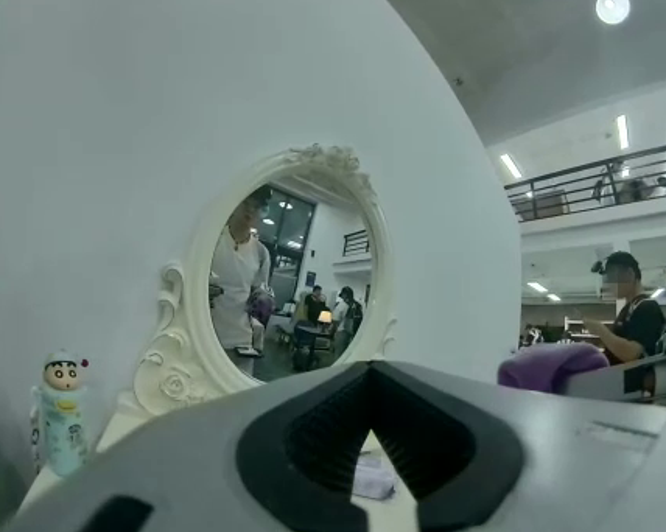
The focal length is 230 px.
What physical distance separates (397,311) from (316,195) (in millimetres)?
440

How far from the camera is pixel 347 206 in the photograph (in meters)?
0.706

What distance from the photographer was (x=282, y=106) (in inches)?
22.37

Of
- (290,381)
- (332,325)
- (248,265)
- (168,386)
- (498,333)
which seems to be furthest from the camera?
(498,333)

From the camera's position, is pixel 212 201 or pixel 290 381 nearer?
pixel 290 381

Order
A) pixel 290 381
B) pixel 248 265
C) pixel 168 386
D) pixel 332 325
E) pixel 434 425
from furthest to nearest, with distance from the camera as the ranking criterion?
1. pixel 332 325
2. pixel 248 265
3. pixel 168 386
4. pixel 290 381
5. pixel 434 425

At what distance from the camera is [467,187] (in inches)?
42.97

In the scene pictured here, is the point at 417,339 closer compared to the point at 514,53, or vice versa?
the point at 417,339

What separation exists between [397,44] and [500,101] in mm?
4320

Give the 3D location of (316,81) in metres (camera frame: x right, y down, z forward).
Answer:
(-0.066, -0.582, 0.627)

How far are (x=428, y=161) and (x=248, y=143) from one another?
0.748 m

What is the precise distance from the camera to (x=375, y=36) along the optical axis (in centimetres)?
81.4

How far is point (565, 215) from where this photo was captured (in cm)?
244.1

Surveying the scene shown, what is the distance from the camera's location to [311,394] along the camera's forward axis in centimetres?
8.4

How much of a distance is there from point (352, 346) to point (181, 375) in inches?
17.52

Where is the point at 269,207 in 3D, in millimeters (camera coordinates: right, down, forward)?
(-161, -146, 581)

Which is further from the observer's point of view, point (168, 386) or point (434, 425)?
point (168, 386)

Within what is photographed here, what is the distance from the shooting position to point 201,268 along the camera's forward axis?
468mm

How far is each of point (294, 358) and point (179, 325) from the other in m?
0.288

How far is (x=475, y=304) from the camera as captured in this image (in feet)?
3.400

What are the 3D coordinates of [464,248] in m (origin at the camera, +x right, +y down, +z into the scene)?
(0.622, -0.081, 1.010)

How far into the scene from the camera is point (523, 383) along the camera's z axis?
0.155 m

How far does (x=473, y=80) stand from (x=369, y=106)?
4633mm
